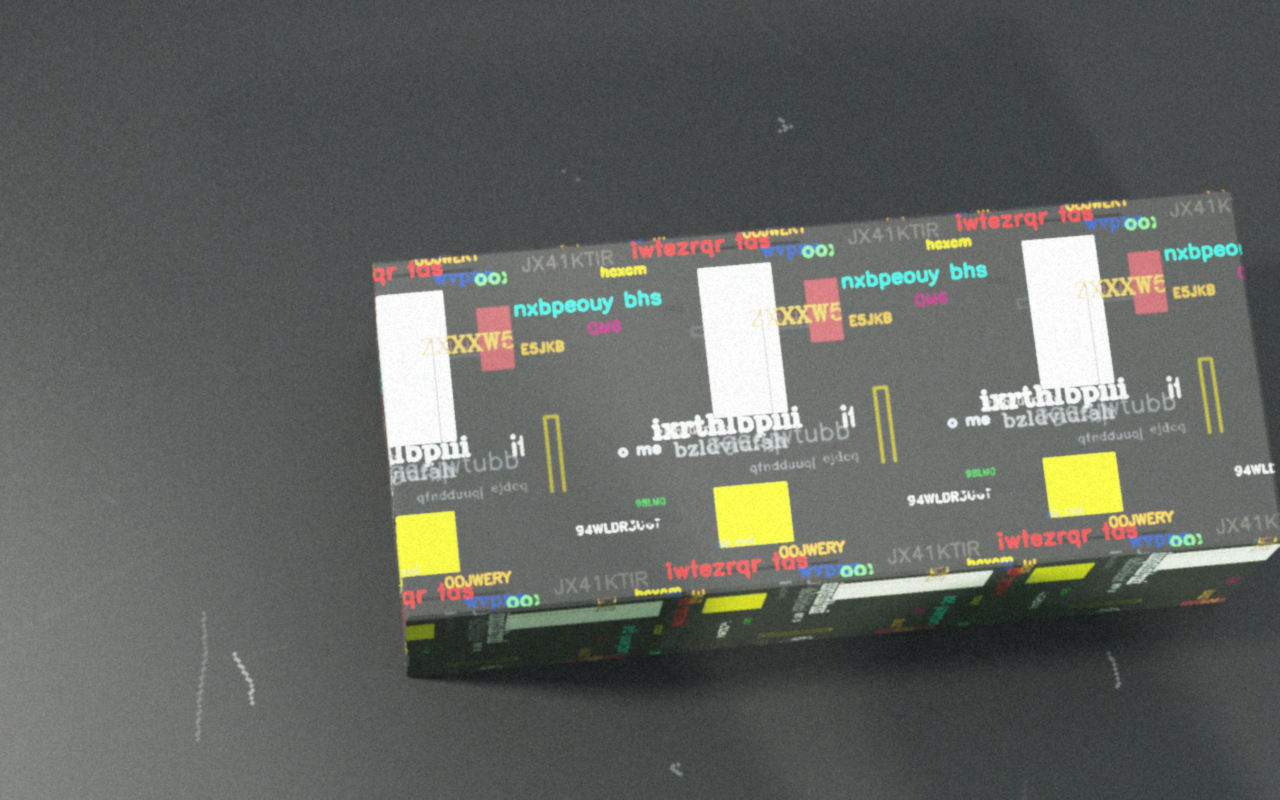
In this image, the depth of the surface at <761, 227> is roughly 87.6 centimeters.
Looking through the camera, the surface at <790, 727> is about 84.7 centimeters away.
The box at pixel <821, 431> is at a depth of 79.7 centimeters.
